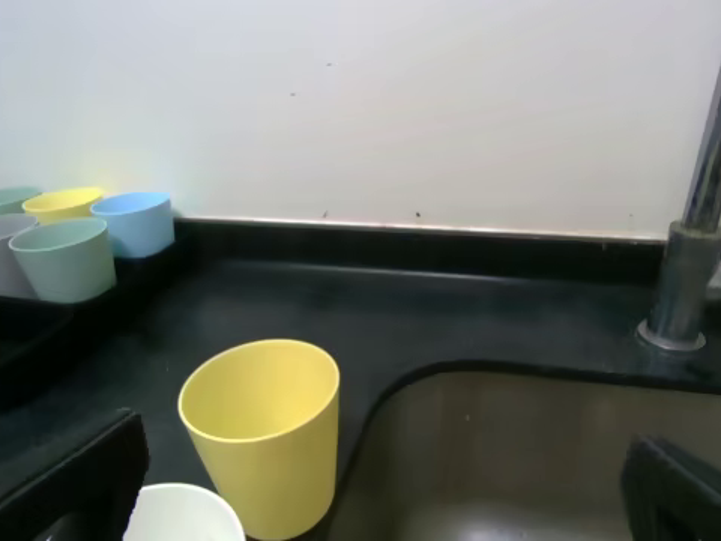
Prompt: Should I advise someone starting from the yellow cup at 260,392 to search to the right in the image for the faucet?
Response: yes

Prompt: Drawing a vertical line through the yellow cup at 260,392, how many of the faucet and the yellow cup at 260,392 lie strictly to its right in the picture: none or one?
Response: one

Prompt: If the camera had to face the light green cup at 60,250 squarely, which way would it rotate, right or left?
Response: left

Prompt: What sign is the black tray at 27,350's horizontal offset from centre if rightward counts as positive, negative or positive?
Response: negative

